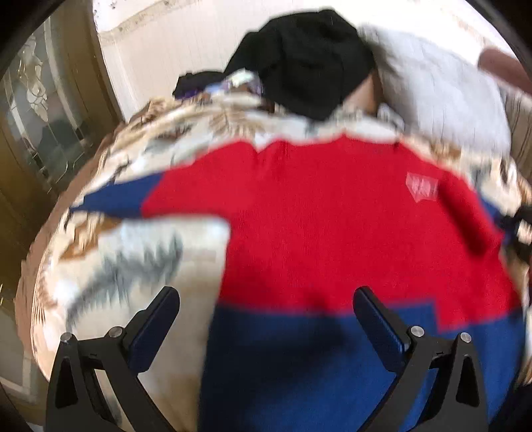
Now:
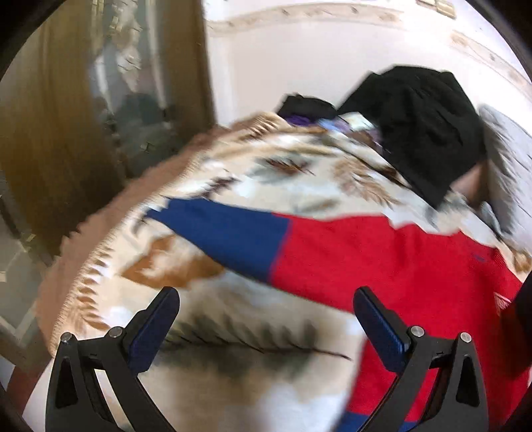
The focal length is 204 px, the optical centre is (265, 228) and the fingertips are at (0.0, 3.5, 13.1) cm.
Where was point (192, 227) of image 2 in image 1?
[100, 205]
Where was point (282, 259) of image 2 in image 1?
[156, 199]
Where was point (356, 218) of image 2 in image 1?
[216, 151]
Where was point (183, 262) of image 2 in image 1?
[93, 231]
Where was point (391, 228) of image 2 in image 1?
[253, 149]
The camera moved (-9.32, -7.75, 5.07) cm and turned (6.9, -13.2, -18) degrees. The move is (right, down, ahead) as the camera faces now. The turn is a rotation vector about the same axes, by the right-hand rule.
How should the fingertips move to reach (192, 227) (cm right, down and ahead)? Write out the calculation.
In image 1: (100, 205)
Lens distortion: too large to triangulate
Estimated depth: about 26.5 cm
Right of the camera: about -9.8 cm
Down from the camera: about -0.2 cm
From the fingertips = (right, down, depth) - fingertips = (-9.8, -0.2, 26.5) - (0.0, 3.5, 13.1) = (-9.8, -3.7, 13.4) cm
Between the fingers? no
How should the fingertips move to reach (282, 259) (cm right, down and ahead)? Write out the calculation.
In image 1: (156, 199)
Lens distortion: too large to triangulate
Estimated depth: about 21.9 cm
Right of the camera = (x - centre x) * depth / focal length = (282 - 265) * 21.9 / 204 = 1.8 cm
Down from the camera = (y - centre y) * depth / focal length = (259 - 228) * 21.9 / 204 = 3.3 cm
From the fingertips = (right, down, depth) - fingertips = (1.8, 3.3, 21.9) - (0.0, 3.5, 13.1) = (1.8, -0.2, 8.8) cm
Between the fingers? no
